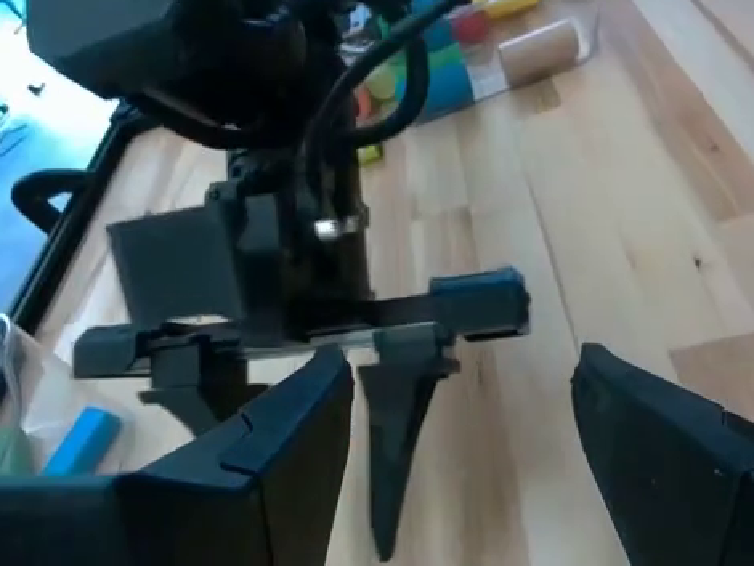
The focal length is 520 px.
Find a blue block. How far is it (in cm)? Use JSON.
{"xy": [77, 456], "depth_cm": 33.5}
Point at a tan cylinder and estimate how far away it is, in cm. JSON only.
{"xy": [538, 53], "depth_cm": 42.4}
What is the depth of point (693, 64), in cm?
38.6
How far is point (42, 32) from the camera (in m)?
0.138
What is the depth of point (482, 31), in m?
0.499
